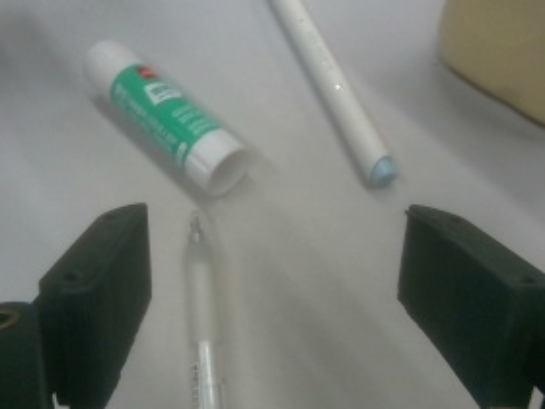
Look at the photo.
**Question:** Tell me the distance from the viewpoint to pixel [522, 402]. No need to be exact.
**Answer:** 8 centimetres.

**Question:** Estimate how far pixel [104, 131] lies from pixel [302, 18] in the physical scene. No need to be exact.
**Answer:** 12 centimetres.

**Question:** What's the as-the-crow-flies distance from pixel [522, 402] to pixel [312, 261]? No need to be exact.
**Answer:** 10 centimetres.

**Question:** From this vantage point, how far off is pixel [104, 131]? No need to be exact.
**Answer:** 20 centimetres.

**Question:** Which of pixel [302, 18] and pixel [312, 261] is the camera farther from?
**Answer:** Pixel [302, 18].

